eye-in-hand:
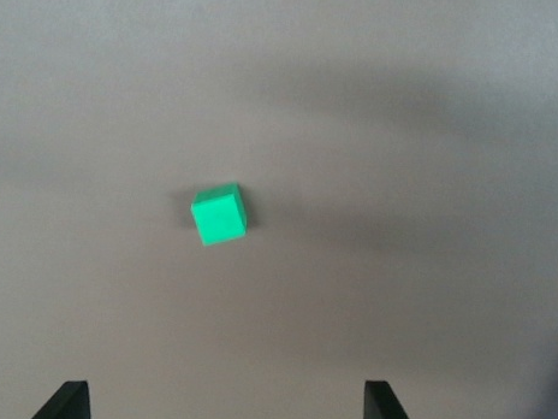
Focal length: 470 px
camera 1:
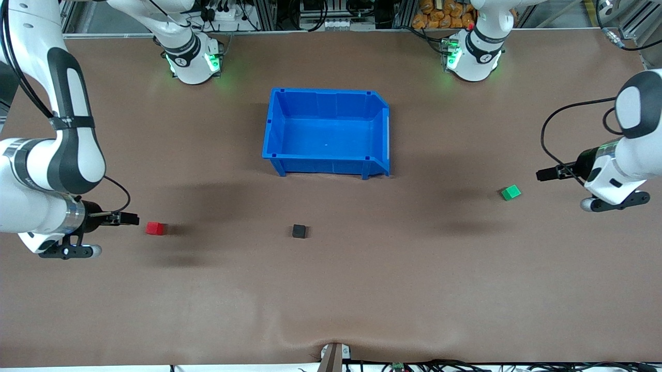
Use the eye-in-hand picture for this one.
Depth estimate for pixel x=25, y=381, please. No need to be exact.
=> Depth: 0.44 metres.
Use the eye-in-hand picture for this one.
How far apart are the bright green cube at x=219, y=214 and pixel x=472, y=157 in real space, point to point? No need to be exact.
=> They're about 0.20 metres apart.
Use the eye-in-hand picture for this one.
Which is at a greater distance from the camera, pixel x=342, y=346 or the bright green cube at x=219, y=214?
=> Pixel x=342, y=346 is more distant.
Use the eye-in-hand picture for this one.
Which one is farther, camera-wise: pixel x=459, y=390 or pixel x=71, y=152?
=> Pixel x=459, y=390, by depth.
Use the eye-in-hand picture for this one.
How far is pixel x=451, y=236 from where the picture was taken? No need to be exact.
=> Roughly 0.39 metres.
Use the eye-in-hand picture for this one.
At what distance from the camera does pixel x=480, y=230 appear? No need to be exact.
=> Its depth is about 0.39 metres.
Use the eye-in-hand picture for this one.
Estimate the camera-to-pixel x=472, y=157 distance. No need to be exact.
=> About 0.37 metres.
